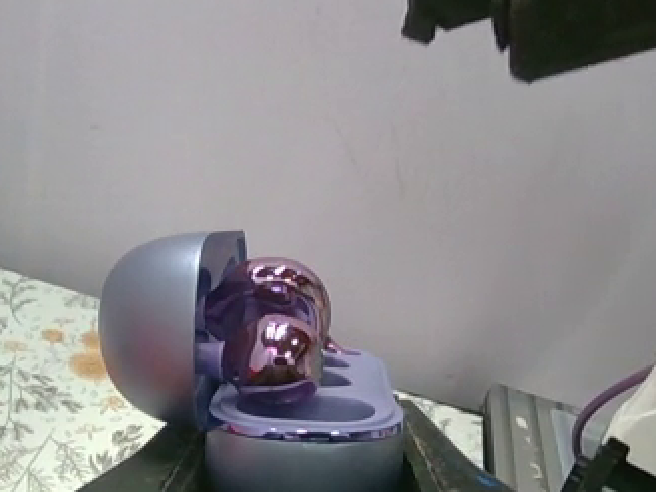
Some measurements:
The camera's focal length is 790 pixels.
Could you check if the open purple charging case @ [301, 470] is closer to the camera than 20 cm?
yes
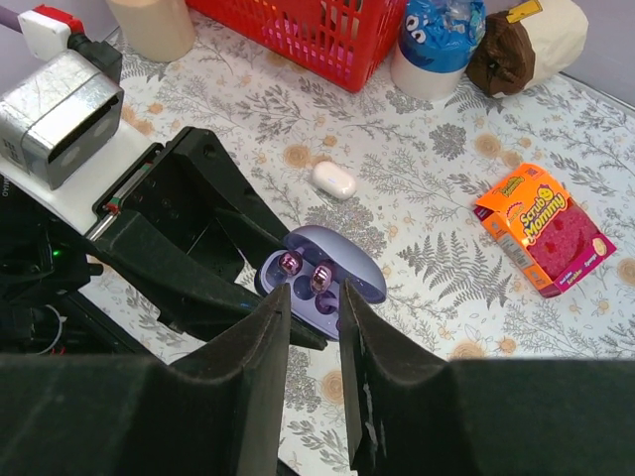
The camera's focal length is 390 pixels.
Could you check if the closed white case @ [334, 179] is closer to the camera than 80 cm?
yes
